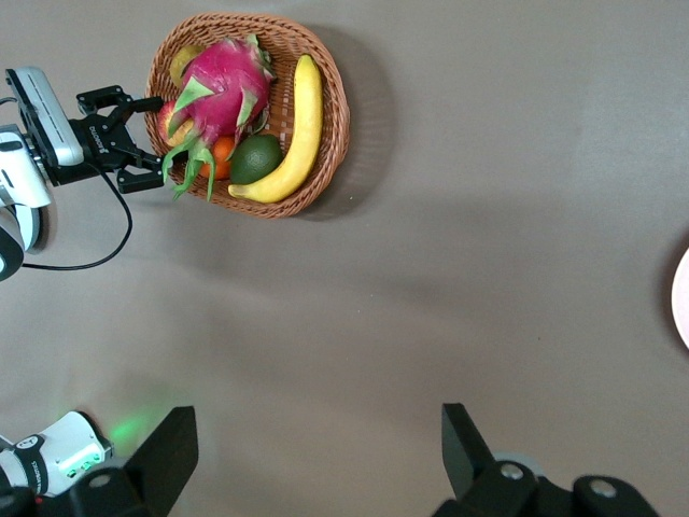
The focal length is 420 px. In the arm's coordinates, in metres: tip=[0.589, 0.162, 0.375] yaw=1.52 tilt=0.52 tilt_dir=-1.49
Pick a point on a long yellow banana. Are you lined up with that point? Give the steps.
Long yellow banana: at (273, 187)
Where the gripper would land: (492, 258)
Error right in the image ≈ -0.256 m
Error up in the image ≈ 0.084 m
Image right, in the arm's axes = (cos(yaw), sin(yaw)) = (cos(1.52), sin(1.52)) = (0.051, 0.999)
Image up, in the arm's axes = (-sin(yaw), cos(yaw)) = (-0.999, 0.051)
Move = error right × image right + error up × image up = -0.256 × (0.051, 0.999) + 0.084 × (-0.999, 0.051) = (-0.097, -0.251) m
New position = tip + move = (0.589, 0.162) + (-0.097, -0.251) = (0.492, -0.089) m
Distance to move = √((-0.097)² + (-0.251)²) = 0.269 m
Lined up (within 0.02 m)? 0.269 ≥ 0.02, so no
